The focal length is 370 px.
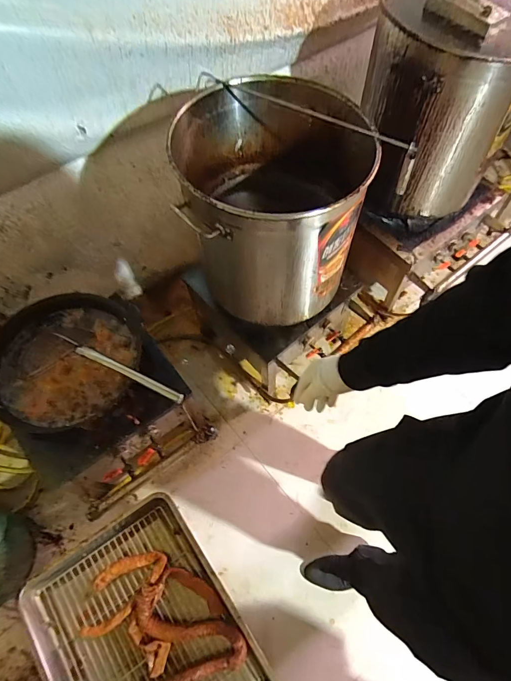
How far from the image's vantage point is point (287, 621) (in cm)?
110.3

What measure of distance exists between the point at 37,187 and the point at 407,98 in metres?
1.05

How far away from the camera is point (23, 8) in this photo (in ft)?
2.95

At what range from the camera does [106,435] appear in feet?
3.40

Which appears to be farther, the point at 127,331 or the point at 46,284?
the point at 46,284

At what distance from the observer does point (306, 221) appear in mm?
779

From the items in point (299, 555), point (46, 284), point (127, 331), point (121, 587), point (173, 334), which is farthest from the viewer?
point (173, 334)

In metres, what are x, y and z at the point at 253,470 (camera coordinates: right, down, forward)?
(0.001, 0.487, 1.334)

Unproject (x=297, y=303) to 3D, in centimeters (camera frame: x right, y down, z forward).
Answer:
(12.5, -9.3, 104.6)

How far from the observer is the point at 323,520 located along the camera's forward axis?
122.3 centimetres

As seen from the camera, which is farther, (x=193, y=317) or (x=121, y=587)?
(x=193, y=317)

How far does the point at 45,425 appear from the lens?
94.3cm

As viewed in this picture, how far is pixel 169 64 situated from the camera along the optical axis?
1.10 meters

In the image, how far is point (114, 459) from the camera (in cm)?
109.0

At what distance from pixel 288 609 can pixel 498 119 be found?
5.260ft

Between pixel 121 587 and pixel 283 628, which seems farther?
pixel 283 628

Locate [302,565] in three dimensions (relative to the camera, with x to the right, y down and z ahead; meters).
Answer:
(0.161, 0.755, 1.162)

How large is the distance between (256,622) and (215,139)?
4.677 ft

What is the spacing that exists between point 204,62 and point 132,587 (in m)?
1.42

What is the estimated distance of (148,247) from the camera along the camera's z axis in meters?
1.59

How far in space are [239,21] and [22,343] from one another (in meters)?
1.08

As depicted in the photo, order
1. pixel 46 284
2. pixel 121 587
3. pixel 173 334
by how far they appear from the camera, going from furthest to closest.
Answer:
1. pixel 173 334
2. pixel 46 284
3. pixel 121 587

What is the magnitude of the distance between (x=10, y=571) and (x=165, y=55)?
4.776 ft
